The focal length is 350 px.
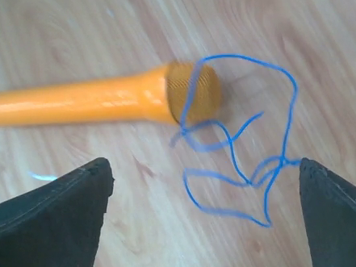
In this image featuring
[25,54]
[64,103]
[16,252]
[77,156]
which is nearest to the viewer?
[16,252]

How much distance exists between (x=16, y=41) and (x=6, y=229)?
30.9cm

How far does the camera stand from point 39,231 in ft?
0.315

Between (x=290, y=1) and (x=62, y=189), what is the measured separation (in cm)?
23.2

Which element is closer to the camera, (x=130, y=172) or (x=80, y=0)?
(x=130, y=172)

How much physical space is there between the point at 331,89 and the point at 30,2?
0.944ft

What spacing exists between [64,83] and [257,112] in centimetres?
17.9

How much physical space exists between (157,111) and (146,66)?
67 mm

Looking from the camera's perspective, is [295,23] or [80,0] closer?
[295,23]

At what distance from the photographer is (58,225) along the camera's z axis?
106mm

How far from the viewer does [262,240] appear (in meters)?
0.267

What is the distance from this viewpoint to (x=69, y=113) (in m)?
0.291

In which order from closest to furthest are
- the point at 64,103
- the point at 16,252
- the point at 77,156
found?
the point at 16,252, the point at 64,103, the point at 77,156

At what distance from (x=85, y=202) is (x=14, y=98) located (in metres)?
0.223

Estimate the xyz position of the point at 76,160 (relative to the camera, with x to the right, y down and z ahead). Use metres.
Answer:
(-0.090, 0.024, 0.322)

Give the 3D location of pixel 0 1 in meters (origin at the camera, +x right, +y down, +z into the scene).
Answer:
(-0.172, -0.130, 0.355)

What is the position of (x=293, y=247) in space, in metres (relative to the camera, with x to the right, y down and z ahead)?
(0.089, 0.088, 0.260)

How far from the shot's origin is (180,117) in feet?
0.824

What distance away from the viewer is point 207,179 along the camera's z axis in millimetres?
283

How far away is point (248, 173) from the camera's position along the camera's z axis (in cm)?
27.2

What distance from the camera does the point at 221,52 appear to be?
0.924 ft

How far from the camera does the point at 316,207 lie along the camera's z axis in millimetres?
116

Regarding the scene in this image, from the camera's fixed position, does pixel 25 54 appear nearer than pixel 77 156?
No
